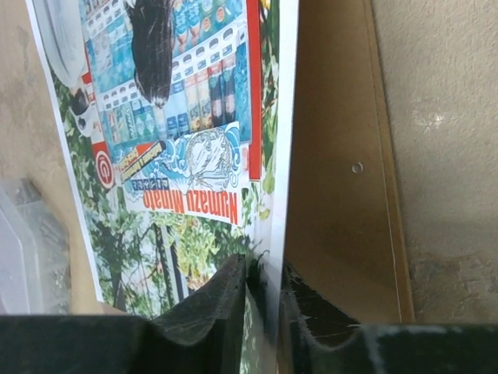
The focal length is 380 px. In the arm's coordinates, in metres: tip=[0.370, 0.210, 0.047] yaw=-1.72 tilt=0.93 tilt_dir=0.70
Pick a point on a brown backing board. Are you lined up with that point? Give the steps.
Brown backing board: at (345, 248)
Spot straight below the gripper: (297, 247)
Offset right in the picture ~ 0.023 m
Offset up in the picture ~ 0.007 m
Picture right, in the arm's axes = (cos(yaw), sin(yaw)) = (cos(-1.72), sin(-1.72)) = (-0.149, -0.989)
Picture up, in the arm's axes = (-sin(yaw), cos(yaw)) = (0.989, -0.149)
Move = offset right * picture right + offset up * picture up = 0.023 * (-0.149, -0.989) + 0.007 * (0.989, -0.149) = (0.003, -0.024) m
New position = tip + move = (0.370, 0.210) + (0.003, -0.024) = (0.373, 0.186) m
Length of the move = sqrt(0.003**2 + (-0.024)**2) = 0.024 m
Lined up (within 0.02 m)? 0.024 >= 0.02, so no
